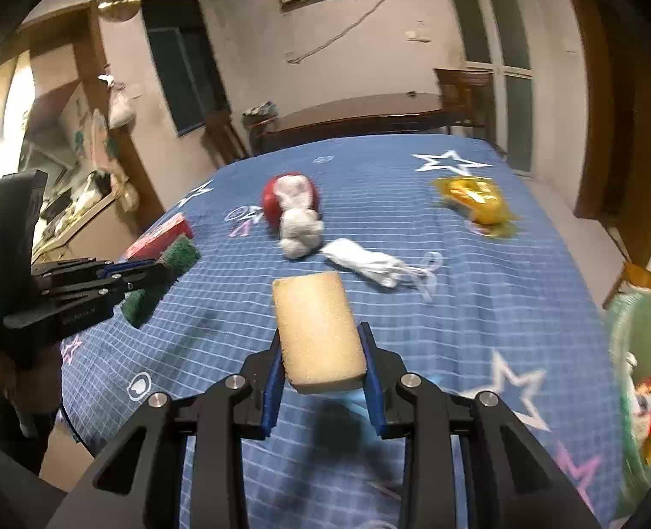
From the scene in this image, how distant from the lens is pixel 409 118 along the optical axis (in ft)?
2.785

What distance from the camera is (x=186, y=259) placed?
0.190 metres

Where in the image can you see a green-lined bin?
[632,371]

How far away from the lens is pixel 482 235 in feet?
0.844

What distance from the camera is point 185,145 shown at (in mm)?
1466

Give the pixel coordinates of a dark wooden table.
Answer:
(364, 112)

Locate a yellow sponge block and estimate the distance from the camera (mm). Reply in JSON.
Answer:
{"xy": [317, 329], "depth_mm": 98}

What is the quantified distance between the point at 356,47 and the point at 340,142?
1664mm

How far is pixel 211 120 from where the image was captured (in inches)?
58.79

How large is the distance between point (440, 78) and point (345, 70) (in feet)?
2.493

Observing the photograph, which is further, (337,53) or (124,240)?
(337,53)

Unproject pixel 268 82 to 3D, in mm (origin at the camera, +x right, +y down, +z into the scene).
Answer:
(-504, -1628, 1878)

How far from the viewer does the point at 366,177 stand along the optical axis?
436mm

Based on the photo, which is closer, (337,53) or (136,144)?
(136,144)

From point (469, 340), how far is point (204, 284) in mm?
293

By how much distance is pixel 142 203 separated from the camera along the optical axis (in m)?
1.275

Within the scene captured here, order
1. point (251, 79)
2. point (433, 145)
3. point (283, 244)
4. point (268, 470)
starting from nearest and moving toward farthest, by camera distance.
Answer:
1. point (268, 470)
2. point (283, 244)
3. point (433, 145)
4. point (251, 79)

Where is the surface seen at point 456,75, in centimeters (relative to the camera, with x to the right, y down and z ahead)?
(91.3, -132.2, 128.4)

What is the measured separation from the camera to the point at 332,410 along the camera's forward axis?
0.159 m

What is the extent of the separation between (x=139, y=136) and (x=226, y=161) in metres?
0.710
